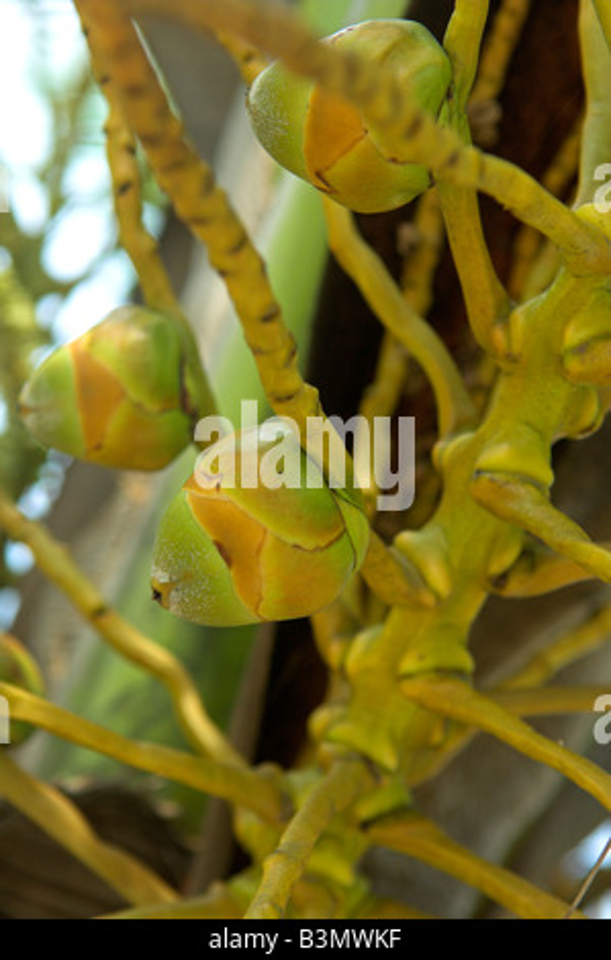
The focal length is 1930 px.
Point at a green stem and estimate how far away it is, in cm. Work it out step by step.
Pixel: (464, 867)
Edges: (377, 822), (583, 918)
Span in the image = √((583 − 377)² + (918 − 822)²) = 227 px
Physical span ≈ 4.8 cm
Distance from the camera = focal length × physical span ÷ span in the image = 1930 × 4.8 ÷ 227 = 40.8 cm
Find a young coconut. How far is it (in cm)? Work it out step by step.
Pixel: (256, 534)
Edges: (154, 591), (356, 491)
Span in the image = √((356 − 154)² + (591 − 491)²) = 225 px
Physical span ≈ 4.1 cm
Distance from the camera = focal length × physical span ÷ span in the image = 1930 × 4.1 ÷ 225 = 35.2 cm
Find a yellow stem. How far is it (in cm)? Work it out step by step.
Pixel: (399, 317)
Edges: (325, 201), (468, 421)
Span in the image = √((468 − 325)² + (421 − 201)²) = 262 px
Physical span ≈ 5.6 cm
Distance from the camera = focal length × physical span ÷ span in the image = 1930 × 5.6 ÷ 262 = 41.3 cm
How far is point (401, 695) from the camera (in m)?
0.418
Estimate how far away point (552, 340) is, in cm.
38.5
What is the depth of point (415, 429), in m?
0.502
